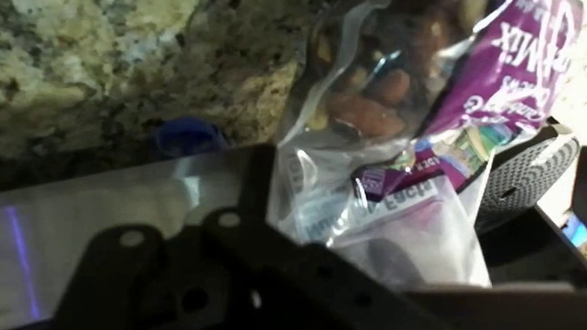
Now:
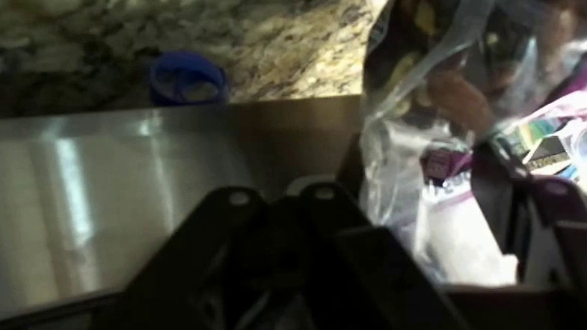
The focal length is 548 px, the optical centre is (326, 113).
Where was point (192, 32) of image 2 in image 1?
[184, 101]
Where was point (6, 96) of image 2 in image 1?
[54, 173]
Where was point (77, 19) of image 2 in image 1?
[87, 106]
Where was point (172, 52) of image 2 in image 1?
[173, 120]
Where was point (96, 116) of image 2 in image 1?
[101, 176]
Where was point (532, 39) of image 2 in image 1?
[407, 56]
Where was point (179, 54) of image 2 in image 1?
[179, 120]
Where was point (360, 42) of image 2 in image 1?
hidden
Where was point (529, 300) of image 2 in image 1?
on the gripper
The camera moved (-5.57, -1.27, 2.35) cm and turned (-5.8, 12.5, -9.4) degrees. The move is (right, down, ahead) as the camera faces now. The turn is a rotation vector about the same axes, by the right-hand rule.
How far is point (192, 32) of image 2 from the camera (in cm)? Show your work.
In image 1: (184, 101)
Lens distortion: small
With the camera's turn undone = (184, 101) rotated by (5.8, -12.5, 9.4) degrees = (54, 6)
Shift in x = 54 − 192 = -138 px
Pixels from centre = 54 − 326 = -272 px
Depth = (focal length × move right − pixels from centre × move ahead) / shift = (548 × (-5.57) − (-272) × 2.35) / (-138) = (-3052.36 − (-639.2)) / (-138) = -2413.16 / (-138) = 17.5 cm
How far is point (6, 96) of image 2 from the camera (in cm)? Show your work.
In image 1: (54, 173)
Lens distortion: small
With the camera's turn undone = (54, 173) rotated by (5.8, -12.5, 9.4) degrees = (-118, 59)
Shift in x = -118 − 6 = -124 px
Pixels from centre = -118 − 326 = -444 px
Depth = (focal length × move right − pixels from centre × move ahead) / shift = (548 × (-5.57) − (-444) × 2.35) / (-124) = (-3052.36 − (-1043.4)) / (-124) = -2008.96 / (-124) = 16.2 cm
